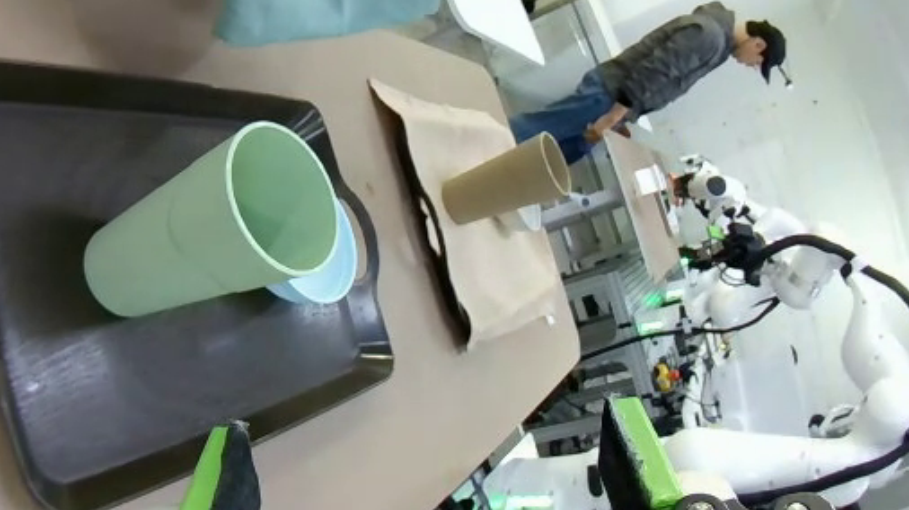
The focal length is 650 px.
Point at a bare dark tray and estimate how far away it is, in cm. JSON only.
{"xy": [112, 403], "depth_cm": 38.5}
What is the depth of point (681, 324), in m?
2.608
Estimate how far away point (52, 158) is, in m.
0.409
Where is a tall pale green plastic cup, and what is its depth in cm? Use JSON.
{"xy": [207, 221], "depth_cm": 31.9}
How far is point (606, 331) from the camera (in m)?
2.565
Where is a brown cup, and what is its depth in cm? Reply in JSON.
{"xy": [530, 173], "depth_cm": 80.0}
